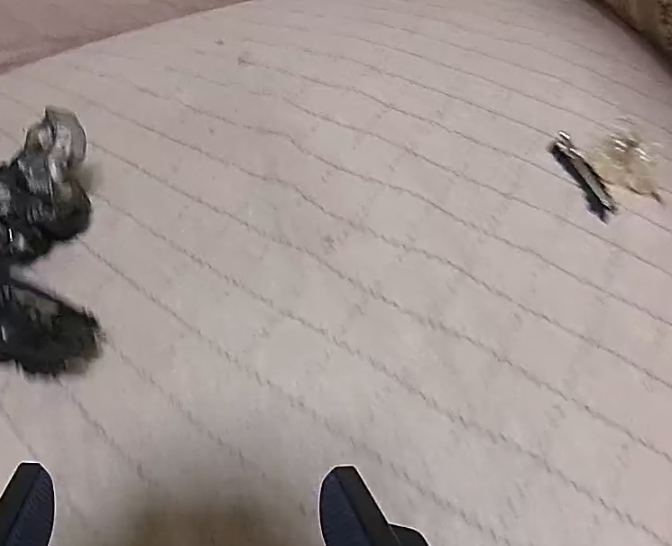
* **the spot at (491, 459) camera depth (centimetres):** 21
* **range delta the spot at (316, 78) minus the spot at (274, 186) (centimetres):** 8
* **Euclidean distance the spot at (39, 284) to the spot at (274, 186) (centimetres):** 16
* **the spot at (39, 284) observed depth (centimetres):** 31
* **depth reading for the spot at (66, 13) (centimetres):** 55
* **the spot at (579, 287) depth value (centimetres):** 26
* **camera depth of the spot at (592, 234) (centimetres):** 28
* **direct distance the spot at (592, 234)–the spot at (66, 13) (centimetres):** 59
